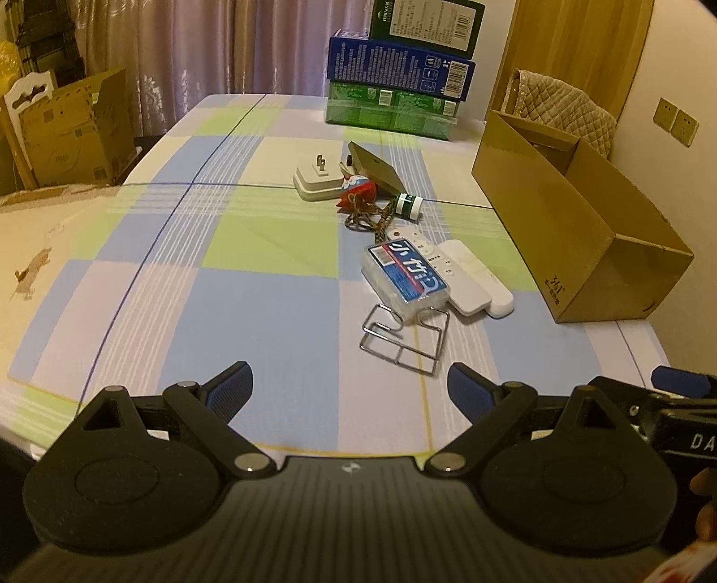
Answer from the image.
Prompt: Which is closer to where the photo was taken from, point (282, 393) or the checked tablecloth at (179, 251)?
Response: point (282, 393)

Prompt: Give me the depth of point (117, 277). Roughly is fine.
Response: about 0.30 m

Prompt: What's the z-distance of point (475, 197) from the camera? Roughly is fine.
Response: about 0.50 m

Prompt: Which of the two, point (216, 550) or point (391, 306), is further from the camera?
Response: point (391, 306)

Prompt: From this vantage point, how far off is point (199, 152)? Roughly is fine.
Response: about 0.50 m

